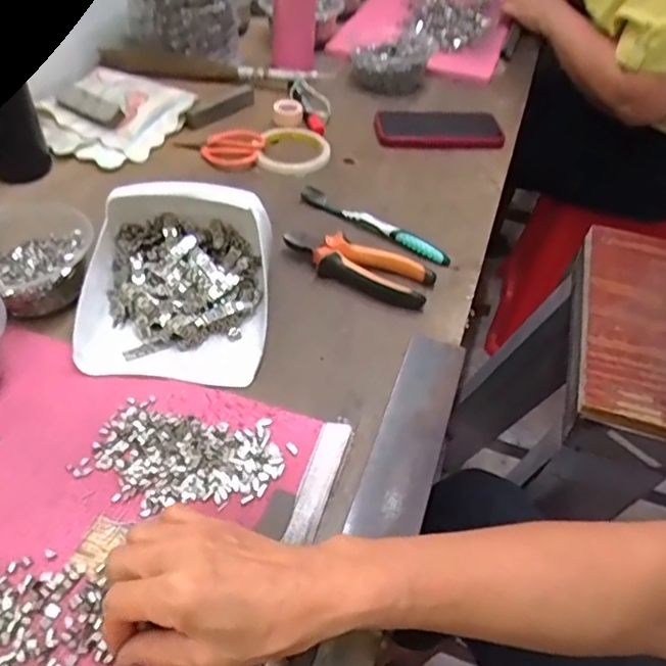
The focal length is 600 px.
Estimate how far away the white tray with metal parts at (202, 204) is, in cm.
51.1
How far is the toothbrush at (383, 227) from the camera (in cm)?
64.1
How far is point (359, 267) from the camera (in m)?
0.575
